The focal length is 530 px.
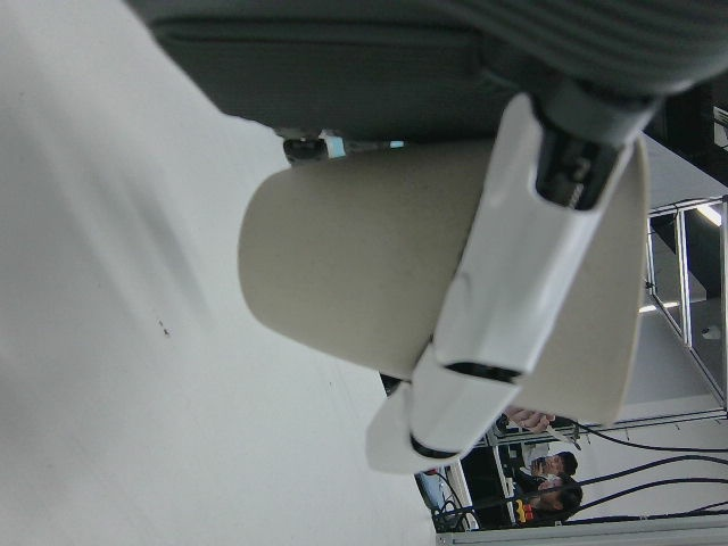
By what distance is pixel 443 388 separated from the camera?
9.1 cm

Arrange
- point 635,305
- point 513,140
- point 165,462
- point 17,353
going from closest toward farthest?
point 513,140, point 635,305, point 17,353, point 165,462

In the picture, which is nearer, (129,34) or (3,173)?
(3,173)

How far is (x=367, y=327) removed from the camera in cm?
11.7

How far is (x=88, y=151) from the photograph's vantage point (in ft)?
0.846

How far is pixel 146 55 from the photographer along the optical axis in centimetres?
31.9

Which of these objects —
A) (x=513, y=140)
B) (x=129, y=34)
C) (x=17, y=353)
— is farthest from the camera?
(x=129, y=34)

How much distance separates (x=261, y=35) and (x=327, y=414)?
0.438m

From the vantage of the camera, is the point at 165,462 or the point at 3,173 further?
the point at 165,462

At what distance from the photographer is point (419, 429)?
0.102 metres

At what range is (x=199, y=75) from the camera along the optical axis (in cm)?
8.4

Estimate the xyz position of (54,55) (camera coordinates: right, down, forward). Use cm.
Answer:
(-14.8, -10.2, 24.8)

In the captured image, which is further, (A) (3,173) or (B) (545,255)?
(A) (3,173)

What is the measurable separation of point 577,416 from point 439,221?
0.050m

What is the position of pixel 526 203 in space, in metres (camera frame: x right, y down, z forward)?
(0.022, -0.009, 0.072)

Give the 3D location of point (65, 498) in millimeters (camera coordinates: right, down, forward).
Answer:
(-119, 91, 208)

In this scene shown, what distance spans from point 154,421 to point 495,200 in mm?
243

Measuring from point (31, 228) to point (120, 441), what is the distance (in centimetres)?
10.2

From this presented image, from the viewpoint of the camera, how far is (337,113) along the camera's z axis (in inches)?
3.63

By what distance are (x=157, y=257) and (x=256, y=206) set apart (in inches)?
7.03

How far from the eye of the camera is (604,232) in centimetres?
9.3

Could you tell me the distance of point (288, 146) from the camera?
171 millimetres

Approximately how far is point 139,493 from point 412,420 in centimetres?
19.8
